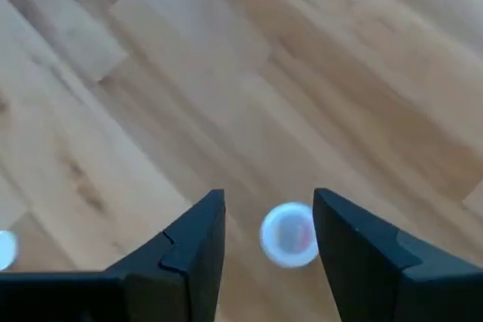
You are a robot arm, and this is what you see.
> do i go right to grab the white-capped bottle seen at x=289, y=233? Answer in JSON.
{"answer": true}
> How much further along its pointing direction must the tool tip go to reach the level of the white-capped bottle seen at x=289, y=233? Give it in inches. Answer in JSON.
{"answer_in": 1.8}
